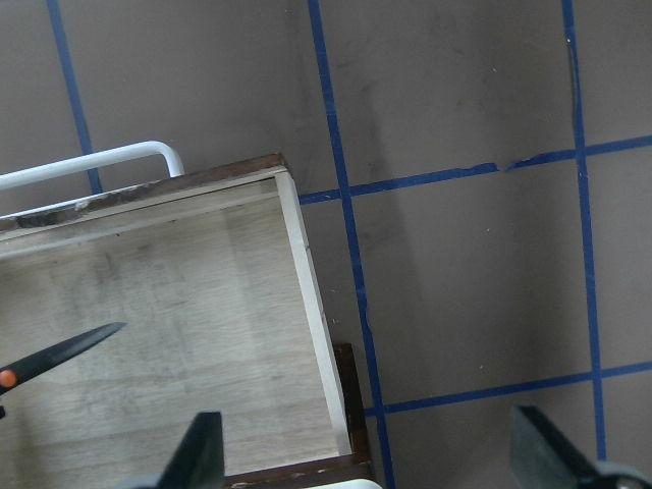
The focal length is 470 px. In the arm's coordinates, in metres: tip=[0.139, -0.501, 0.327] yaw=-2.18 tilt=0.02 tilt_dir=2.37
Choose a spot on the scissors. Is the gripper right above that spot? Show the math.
Scissors: pixel (14, 374)
Where the gripper would land: (342, 264)
Gap right in the image ≈ -0.200 m
Gap up in the image ≈ -0.030 m
Image right, in the arm's axes = (cos(yaw), sin(yaw)) = (cos(-2.18), sin(-2.18)) = (-0.572, -0.820)
Image up, in the arm's axes = (-sin(yaw), cos(yaw)) = (0.820, -0.572)
Move = gap right × image right + gap up × image up = -0.200 × (-0.572, -0.820) + (-0.030) × (0.820, -0.572) = (0.090, 0.181) m
Goal = tip + move = (0.139, -0.501) + (0.090, 0.181) = (0.229, -0.320) m
Length of the move = √(0.090² + 0.181²) = 0.202 m
Lined up (within 0.02 m)? 0.202 ≥ 0.02, so no
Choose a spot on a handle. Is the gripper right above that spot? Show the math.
Handle: pixel (148, 148)
Where the gripper would land: (342, 264)
Gap right in the image ≈ -0.139 m
Gap up in the image ≈ 0.108 m
Image right, in the arm's axes = (cos(yaw), sin(yaw)) = (cos(-2.18), sin(-2.18)) = (-0.572, -0.820)
Image up, in the arm's axes = (-sin(yaw), cos(yaw)) = (0.820, -0.572)
Move = gap right × image right + gap up × image up = -0.139 × (-0.572, -0.820) + 0.108 × (0.820, -0.572) = (0.168, 0.052) m
Goal = tip + move = (0.139, -0.501) + (0.168, 0.052) = (0.307, -0.449) m
Length of the move = √(0.168² + 0.052²) = 0.176 m
Lined up (within 0.02 m)? 0.176 ≥ 0.02, so no
